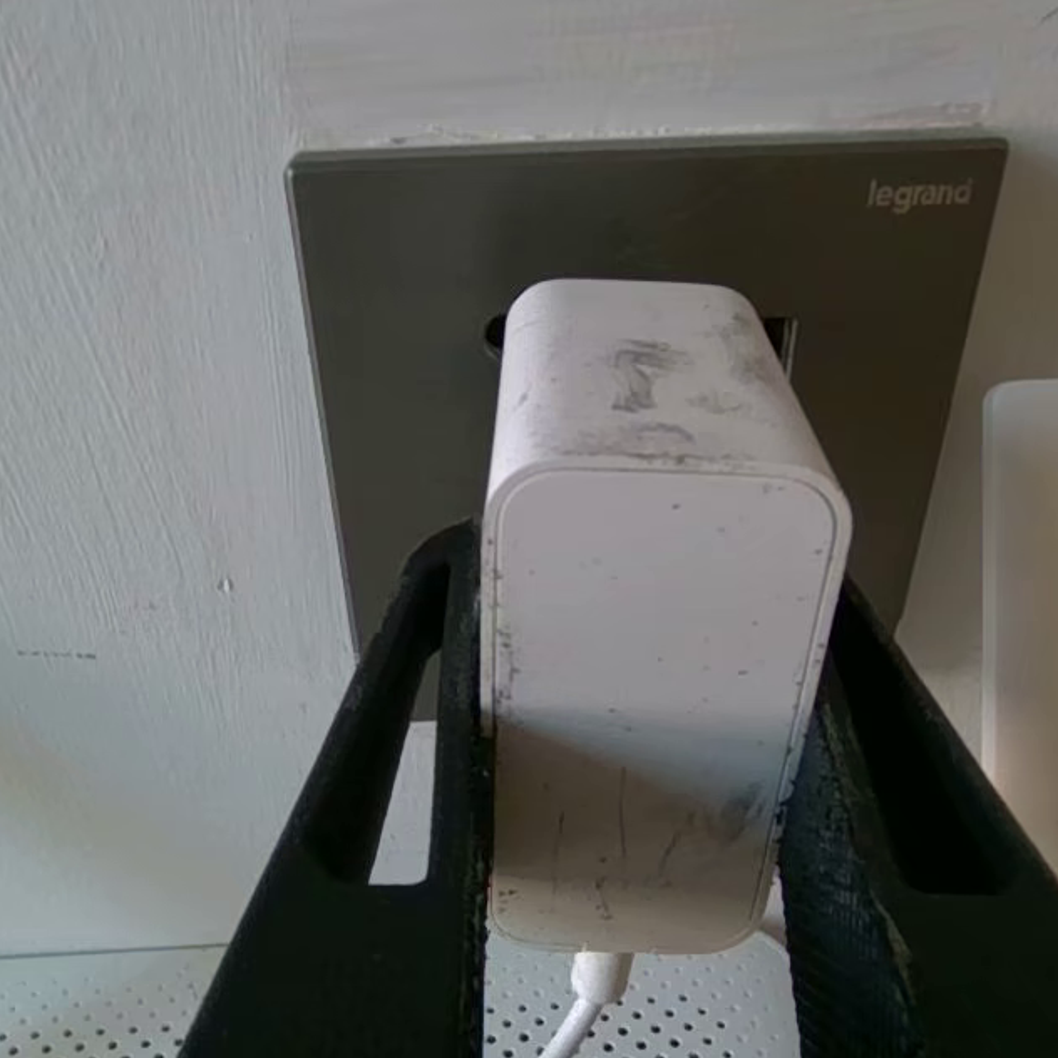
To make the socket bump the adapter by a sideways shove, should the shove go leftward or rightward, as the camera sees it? Rightward.
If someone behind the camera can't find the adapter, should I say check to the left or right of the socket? Right.
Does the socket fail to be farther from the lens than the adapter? No.
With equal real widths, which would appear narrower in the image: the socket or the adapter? The socket.
